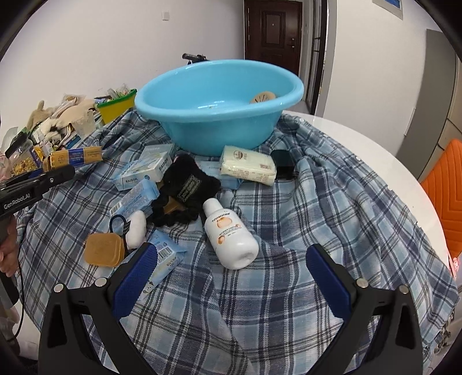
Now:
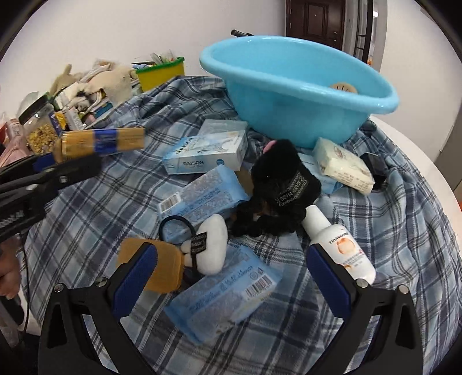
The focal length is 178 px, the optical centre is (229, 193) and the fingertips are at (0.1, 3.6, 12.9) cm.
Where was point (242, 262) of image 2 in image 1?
[153, 239]
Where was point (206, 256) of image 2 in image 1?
[128, 235]
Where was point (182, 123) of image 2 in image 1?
[129, 151]
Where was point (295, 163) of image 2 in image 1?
[191, 170]
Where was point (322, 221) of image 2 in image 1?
[214, 208]
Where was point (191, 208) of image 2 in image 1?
[126, 209]
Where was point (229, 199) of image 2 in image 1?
[146, 199]
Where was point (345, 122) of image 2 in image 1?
[253, 128]
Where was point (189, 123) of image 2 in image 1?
[134, 150]
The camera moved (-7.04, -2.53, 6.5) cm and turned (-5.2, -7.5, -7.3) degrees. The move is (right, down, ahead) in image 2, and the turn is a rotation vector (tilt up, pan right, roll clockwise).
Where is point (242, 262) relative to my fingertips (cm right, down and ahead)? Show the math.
In image 1: (153, 239)
Lens distortion: too large to triangulate
Depth by eye ≈ 12.0 cm
Right of the camera ≈ 0.9 cm
Down from the camera ≈ 4.9 cm
Offset = (right, down, depth) - fingertips = (0.9, 4.9, 12.0) - (0.1, 3.6, 12.9) = (0.8, 1.3, -0.9) cm
Is that point where the fingertips would close? yes
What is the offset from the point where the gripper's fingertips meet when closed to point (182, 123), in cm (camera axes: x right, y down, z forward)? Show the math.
In image 1: (129, 151)
Lens distortion: too large to triangulate
Depth by eye ≈ 25.8 cm
Right of the camera ≈ -7.5 cm
Down from the camera ≈ -11.0 cm
Offset = (right, down, depth) - fingertips = (-7.5, -11.0, 25.8) - (0.1, 3.6, 12.9) = (-7.6, -14.6, 12.9) cm
Is that point where the fingertips would close? no
